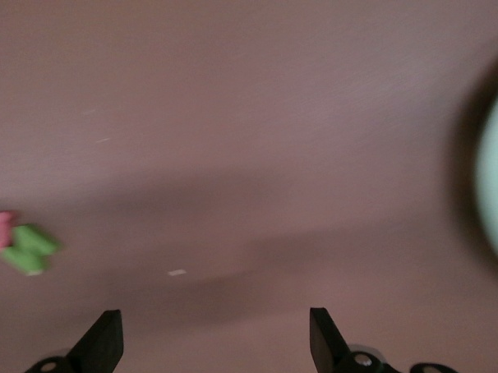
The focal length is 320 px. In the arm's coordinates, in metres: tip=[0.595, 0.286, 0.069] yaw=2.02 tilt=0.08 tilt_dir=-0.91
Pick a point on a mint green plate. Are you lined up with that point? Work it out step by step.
Mint green plate: at (486, 181)
Where the gripper would land: (228, 265)
Error right in the image ≈ 0.171 m
Error up in the image ≈ 0.062 m
Image right, in the arm's axes = (cos(yaw), sin(yaw)) = (cos(2.02), sin(2.02)) = (-0.434, 0.901)
Image up, in the arm's axes = (-sin(yaw), cos(yaw)) = (-0.901, -0.434)
Move = error right × image right + error up × image up = 0.171 × (-0.434, 0.901) + 0.062 × (-0.901, -0.434) = (-0.130, 0.127) m
Goal = tip + move = (0.595, 0.286) + (-0.130, 0.127) = (0.465, 0.413) m
Length of the move = √((-0.130)² + 0.127²) = 0.182 m
Lined up (within 0.02 m)? 0.182 ≥ 0.02, so no
